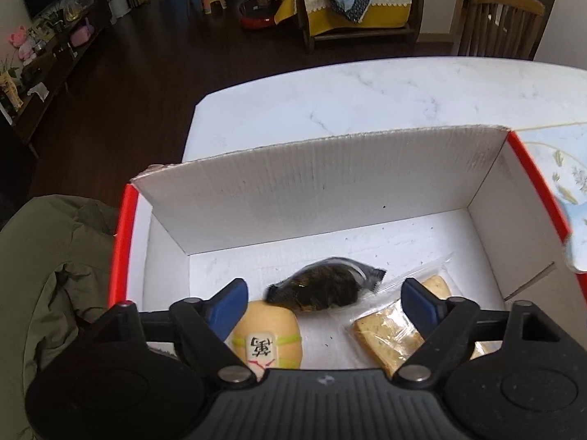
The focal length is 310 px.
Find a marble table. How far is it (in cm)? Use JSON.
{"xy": [369, 92], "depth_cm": 38.8}
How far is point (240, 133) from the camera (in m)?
0.348
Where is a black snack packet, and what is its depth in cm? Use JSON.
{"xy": [328, 286], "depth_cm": 19.6}
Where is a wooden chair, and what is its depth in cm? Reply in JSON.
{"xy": [500, 22], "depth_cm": 91.9}
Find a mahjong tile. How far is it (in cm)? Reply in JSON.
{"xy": [269, 337], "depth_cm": 17.9}
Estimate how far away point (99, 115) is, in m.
1.559
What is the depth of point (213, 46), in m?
1.915
